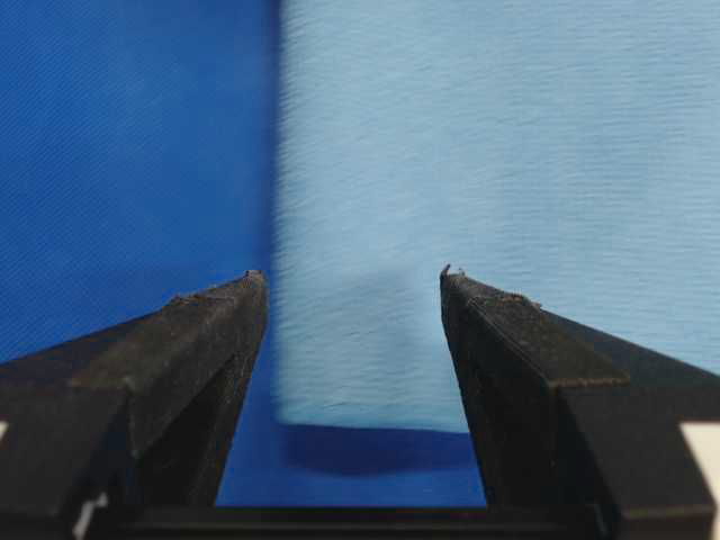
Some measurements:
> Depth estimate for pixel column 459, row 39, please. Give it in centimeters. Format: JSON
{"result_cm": 19.3}
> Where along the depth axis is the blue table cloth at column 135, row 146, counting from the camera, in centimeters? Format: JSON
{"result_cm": 20.5}
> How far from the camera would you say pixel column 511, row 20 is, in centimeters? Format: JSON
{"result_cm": 19.2}
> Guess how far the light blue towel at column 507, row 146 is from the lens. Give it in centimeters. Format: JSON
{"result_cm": 18.5}
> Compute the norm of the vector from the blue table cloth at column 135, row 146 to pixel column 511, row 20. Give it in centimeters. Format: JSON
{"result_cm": 11.0}
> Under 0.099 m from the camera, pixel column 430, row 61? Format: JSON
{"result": false}
